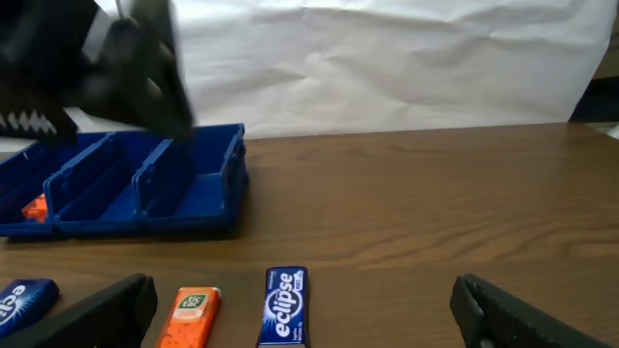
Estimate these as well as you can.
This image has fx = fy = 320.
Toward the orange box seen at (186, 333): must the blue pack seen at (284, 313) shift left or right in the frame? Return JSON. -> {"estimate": "left"}
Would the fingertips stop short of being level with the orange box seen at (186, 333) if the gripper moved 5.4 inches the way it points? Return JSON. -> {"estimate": false}
